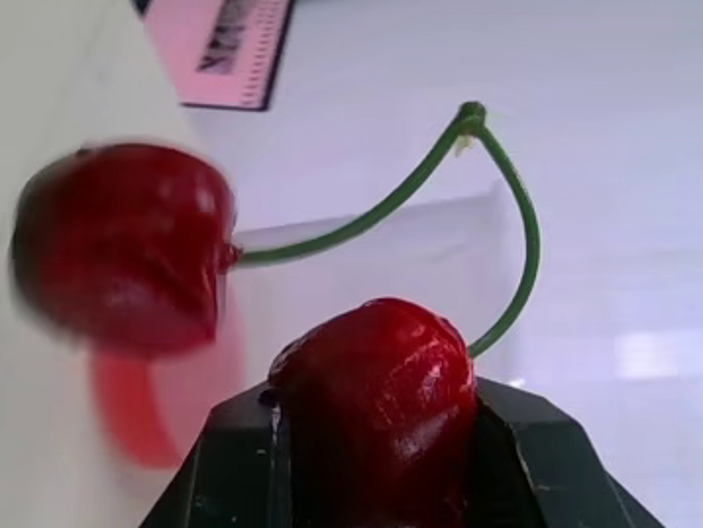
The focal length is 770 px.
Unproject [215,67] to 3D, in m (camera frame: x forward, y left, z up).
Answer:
(0.928, 0.163, 0.232)

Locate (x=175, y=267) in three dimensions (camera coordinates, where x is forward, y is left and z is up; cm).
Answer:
(10.1, 2.3, -0.1)

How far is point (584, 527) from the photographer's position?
65mm

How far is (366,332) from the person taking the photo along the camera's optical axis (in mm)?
89

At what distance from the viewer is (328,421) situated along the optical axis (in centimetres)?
8.5

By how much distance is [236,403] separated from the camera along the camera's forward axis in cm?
8.8

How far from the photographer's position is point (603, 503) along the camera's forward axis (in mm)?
68

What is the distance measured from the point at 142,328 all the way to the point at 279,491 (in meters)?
0.046

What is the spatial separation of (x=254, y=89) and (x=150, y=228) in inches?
32.62

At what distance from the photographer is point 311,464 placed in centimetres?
8.7

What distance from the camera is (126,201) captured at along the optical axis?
0.322 ft

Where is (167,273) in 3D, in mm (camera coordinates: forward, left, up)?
(101, 24, -1)

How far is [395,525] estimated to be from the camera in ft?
0.278

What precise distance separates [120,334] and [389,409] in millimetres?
46

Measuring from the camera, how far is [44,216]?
10.0 centimetres
